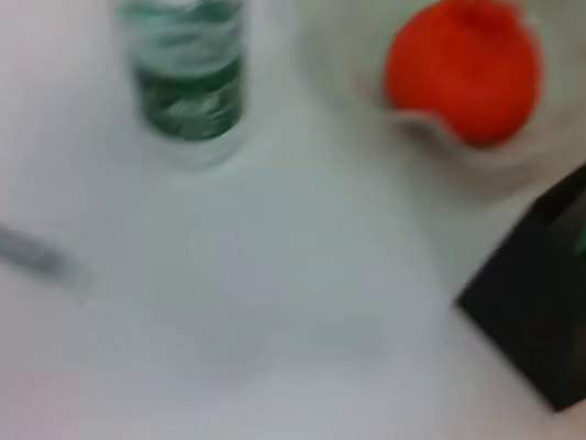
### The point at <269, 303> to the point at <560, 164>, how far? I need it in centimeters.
20

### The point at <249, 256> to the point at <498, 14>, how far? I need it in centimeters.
19

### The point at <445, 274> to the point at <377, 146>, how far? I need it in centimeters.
9

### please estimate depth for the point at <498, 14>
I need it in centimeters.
36

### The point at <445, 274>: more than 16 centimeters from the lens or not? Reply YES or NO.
YES

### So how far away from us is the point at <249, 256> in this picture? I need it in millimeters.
353

